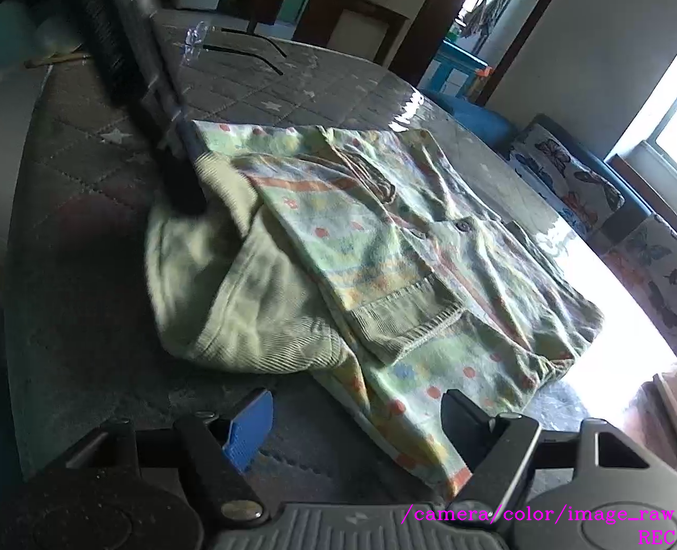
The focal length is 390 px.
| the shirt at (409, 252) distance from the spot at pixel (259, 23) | 177 inches. |
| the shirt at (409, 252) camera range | 11 inches. |
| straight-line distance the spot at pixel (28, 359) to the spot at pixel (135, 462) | 5 inches. |
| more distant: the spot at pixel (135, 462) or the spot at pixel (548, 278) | The spot at pixel (548, 278). |
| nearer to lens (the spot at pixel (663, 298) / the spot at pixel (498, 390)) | The spot at pixel (498, 390). |
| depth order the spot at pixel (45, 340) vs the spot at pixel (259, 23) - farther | The spot at pixel (259, 23). |
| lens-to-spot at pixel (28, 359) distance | 5 inches. |
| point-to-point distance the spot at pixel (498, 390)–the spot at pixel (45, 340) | 10 inches. |
